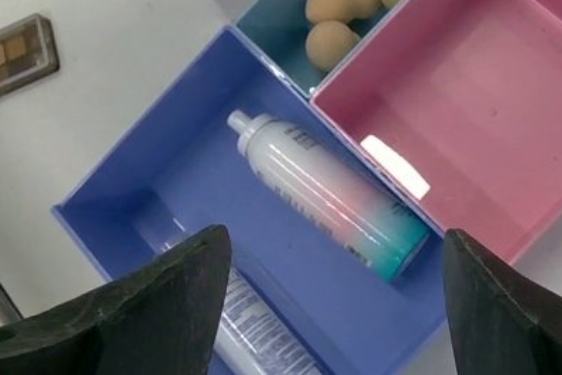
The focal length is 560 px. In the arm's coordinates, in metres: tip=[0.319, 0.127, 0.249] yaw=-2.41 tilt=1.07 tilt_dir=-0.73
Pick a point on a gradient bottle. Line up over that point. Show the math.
Gradient bottle: pixel (365, 220)
Spot straight below the gripper: (406, 262)
Gap right in the picture ≈ -0.025 m
Gap up in the picture ≈ 0.025 m
Picture right, in the arm's axes = (cos(yaw), sin(yaw)) = (cos(-2.41), sin(-2.41)) = (-0.744, -0.668)
Picture up, in the arm's axes = (-sin(yaw), cos(yaw)) = (0.668, -0.744)
Move = gap right · picture right + gap up · picture up = -0.025 · (-0.744, -0.668) + 0.025 · (0.668, -0.744) = (0.035, -0.002) m
New position = tip + move = (0.319, 0.127) + (0.035, -0.002) = (0.354, 0.125) m
Length of the move = √(0.035² + (-0.002)²) = 0.035 m
Lined up to begin with (within 0.02 m)? 0.035 ≥ 0.02, so no
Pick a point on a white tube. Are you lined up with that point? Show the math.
White tube: pixel (255, 344)
Spot straight below the gripper: (406, 262)
Gap right in the picture ≈ -0.094 m
Gap up in the picture ≈ -0.051 m
Picture right, in the arm's axes = (cos(yaw), sin(yaw)) = (cos(-2.41), sin(-2.41)) = (-0.744, -0.668)
Picture up, in the arm's axes = (-sin(yaw), cos(yaw)) = (0.668, -0.744)
Move = gap right · picture right + gap up · picture up = -0.094 · (-0.744, -0.668) + (-0.051) · (0.668, -0.744) = (0.036, 0.101) m
New position = tip + move = (0.319, 0.127) + (0.036, 0.101) = (0.355, 0.228) m
Length of the move = √(0.036² + 0.101²) = 0.107 m
Lined up (within 0.02 m)? 0.107 ≥ 0.02, so no
